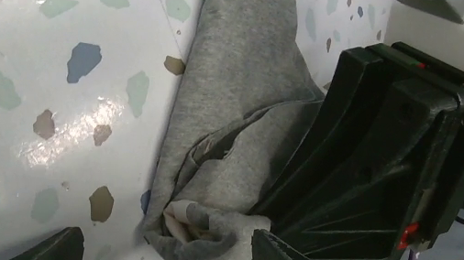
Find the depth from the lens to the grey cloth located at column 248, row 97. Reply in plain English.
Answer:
20.1cm.
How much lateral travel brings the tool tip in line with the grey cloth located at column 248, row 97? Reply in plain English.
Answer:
About 4.4cm to the right.
